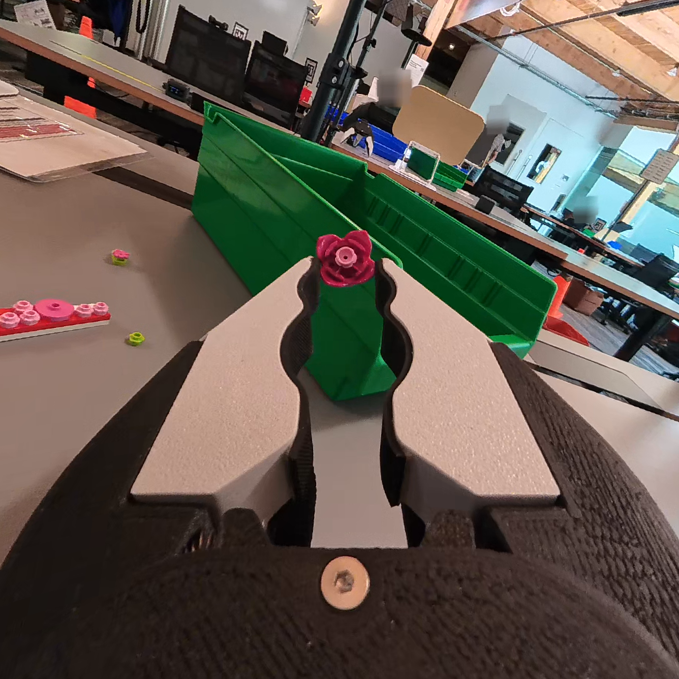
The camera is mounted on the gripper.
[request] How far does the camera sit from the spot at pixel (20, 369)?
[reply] 0.186 m.
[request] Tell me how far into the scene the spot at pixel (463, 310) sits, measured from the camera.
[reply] 0.392 m.
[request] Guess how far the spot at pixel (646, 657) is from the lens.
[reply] 0.048 m.
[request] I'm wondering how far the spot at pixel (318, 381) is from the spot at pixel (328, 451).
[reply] 0.052 m.
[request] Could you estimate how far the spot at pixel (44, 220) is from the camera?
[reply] 0.283 m.
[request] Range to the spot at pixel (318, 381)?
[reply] 0.264 m.
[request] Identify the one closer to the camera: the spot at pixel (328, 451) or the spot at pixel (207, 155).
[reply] The spot at pixel (328, 451).
